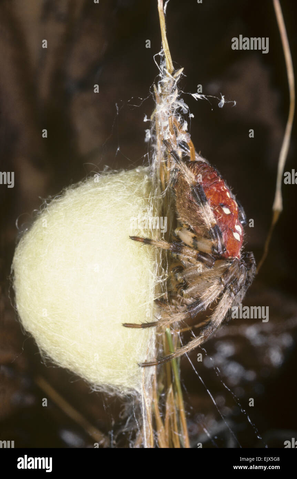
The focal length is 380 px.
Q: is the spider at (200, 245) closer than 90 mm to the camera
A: Yes.
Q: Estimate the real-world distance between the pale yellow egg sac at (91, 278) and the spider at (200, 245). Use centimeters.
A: 1.2 cm.
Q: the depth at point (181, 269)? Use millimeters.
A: 42 mm.
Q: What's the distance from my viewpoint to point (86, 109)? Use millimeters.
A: 57 mm.
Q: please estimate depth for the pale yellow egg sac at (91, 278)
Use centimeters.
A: 3.8 cm.
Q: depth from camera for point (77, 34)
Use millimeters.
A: 54 mm.
